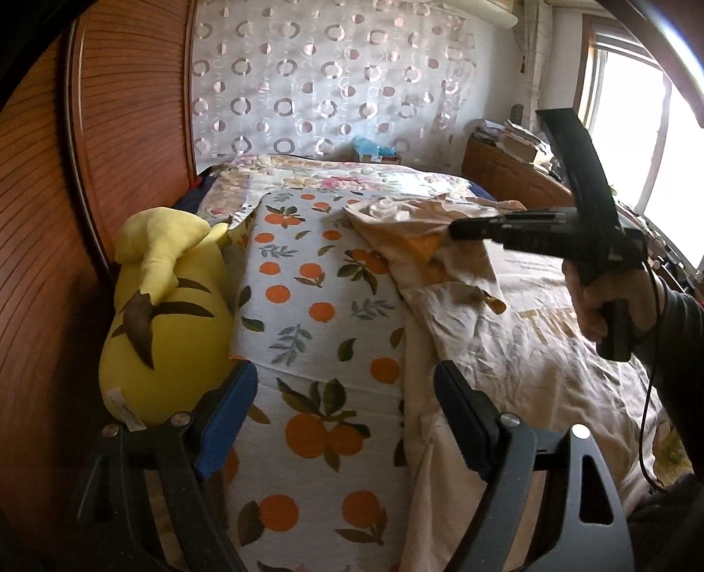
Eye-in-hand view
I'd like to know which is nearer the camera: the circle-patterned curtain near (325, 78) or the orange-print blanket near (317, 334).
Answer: Looks like the orange-print blanket.
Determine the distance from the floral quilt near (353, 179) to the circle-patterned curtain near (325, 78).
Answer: Close to 102.1cm.
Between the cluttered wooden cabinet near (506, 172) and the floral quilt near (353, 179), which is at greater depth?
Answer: It's the cluttered wooden cabinet.
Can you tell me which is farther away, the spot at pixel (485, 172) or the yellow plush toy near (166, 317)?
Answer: the spot at pixel (485, 172)
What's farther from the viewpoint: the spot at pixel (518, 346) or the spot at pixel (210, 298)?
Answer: That would be the spot at pixel (210, 298).
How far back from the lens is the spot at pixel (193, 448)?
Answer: The camera is 6.1cm from the spot at pixel (193, 448).
